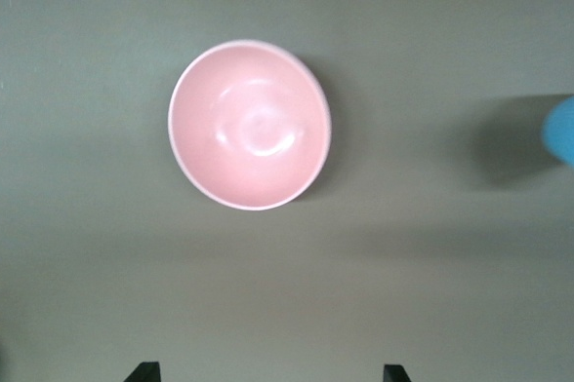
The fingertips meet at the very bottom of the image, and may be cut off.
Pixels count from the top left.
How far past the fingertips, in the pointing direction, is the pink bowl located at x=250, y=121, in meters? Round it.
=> 0.21 m
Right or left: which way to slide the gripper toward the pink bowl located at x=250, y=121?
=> left
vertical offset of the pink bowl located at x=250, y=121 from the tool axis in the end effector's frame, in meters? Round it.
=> 0.14 m up
